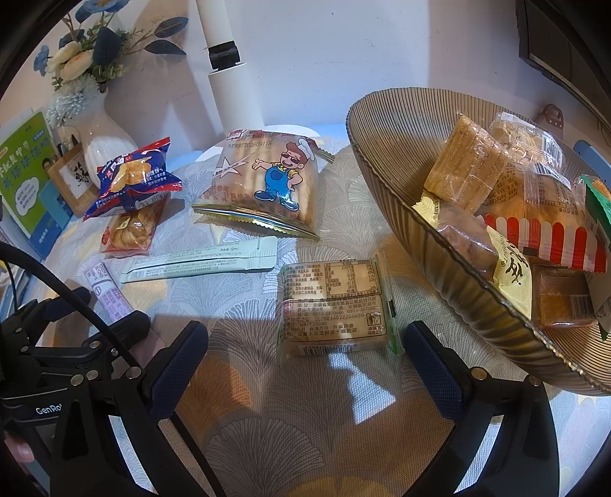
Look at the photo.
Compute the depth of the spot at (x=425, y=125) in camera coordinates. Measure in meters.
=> About 0.155 m.
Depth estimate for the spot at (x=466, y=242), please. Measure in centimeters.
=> Estimated at 8.8 cm.
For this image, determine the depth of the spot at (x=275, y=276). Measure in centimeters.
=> 13.8 cm or so.
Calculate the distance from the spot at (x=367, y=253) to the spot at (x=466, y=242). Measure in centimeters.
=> Roughly 6.2 cm in a straight line.
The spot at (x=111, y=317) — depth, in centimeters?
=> Maybe 12.6 cm.
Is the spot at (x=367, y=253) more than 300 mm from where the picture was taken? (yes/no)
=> No
